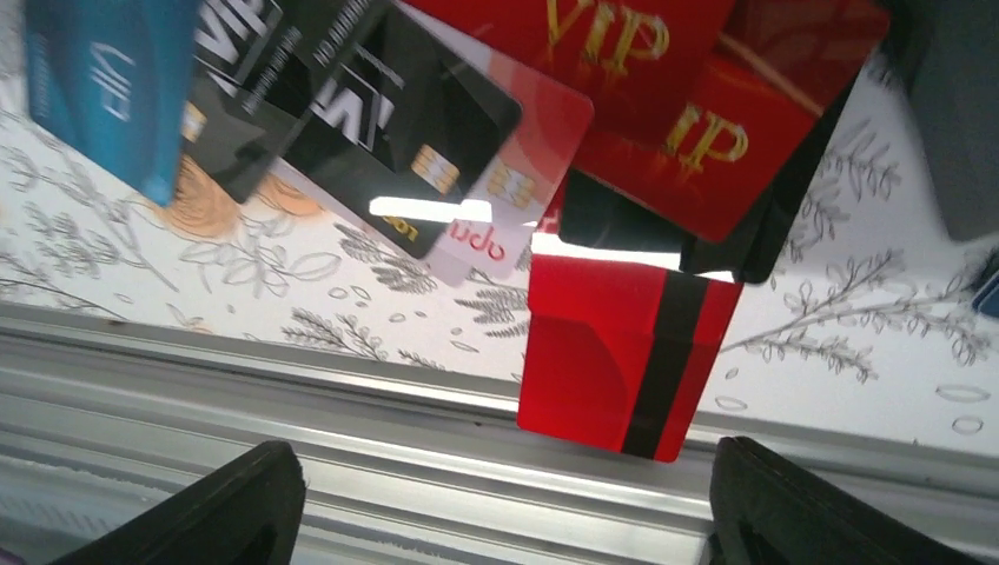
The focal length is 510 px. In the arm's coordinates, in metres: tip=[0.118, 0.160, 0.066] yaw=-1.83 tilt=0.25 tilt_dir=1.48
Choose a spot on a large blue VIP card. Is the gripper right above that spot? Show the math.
Large blue VIP card: pixel (108, 46)
Going straight down, the gripper lands at: (563, 311)
Offset right in the image ~ -0.129 m
Offset up in the image ~ 0.071 m
Image right, in the arm's axes = (cos(yaw), sin(yaw)) = (cos(-1.83), sin(-1.83)) = (-0.256, -0.967)
Image up, in the arm's axes = (-sin(yaw), cos(yaw)) = (0.967, -0.256)
Move = offset right * image right + offset up * image up = -0.129 * (-0.256, -0.967) + 0.071 * (0.967, -0.256) = (0.102, 0.107) m
Goal = tip + move = (0.118, 0.160) + (0.102, 0.107) = (0.220, 0.267) m
Distance to move = sqrt(0.102**2 + 0.107**2) = 0.148 m
Lined up (within 0.02 m)? 0.148 >= 0.02, so no
